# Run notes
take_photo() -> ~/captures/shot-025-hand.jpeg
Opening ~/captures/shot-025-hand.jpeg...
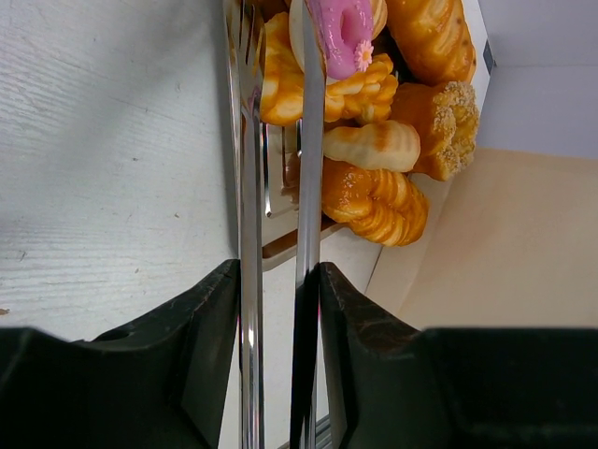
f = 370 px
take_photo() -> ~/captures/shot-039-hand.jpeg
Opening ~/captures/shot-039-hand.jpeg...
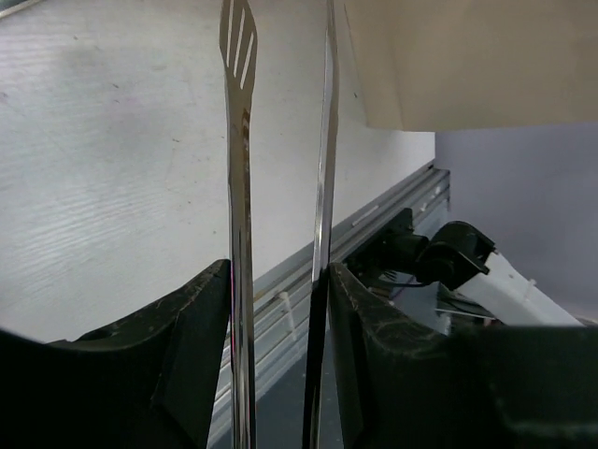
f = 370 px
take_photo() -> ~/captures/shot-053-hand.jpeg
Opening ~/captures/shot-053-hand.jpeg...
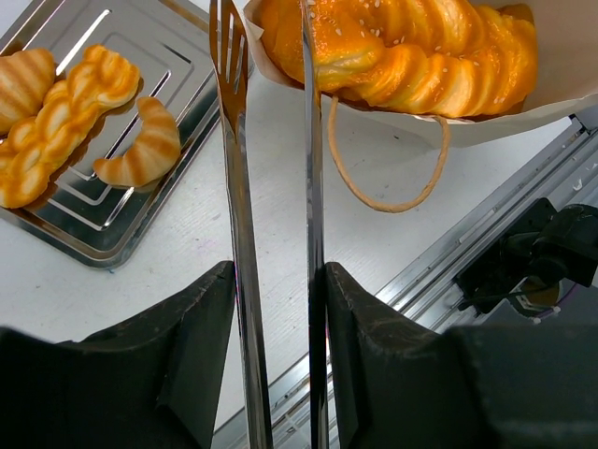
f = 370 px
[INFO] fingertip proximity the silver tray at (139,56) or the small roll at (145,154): The small roll
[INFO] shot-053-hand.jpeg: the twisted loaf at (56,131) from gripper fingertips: 15.5 inches
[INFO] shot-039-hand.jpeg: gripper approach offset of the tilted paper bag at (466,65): 9.7 inches
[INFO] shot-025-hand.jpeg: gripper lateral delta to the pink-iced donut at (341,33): 1.4 inches to the right
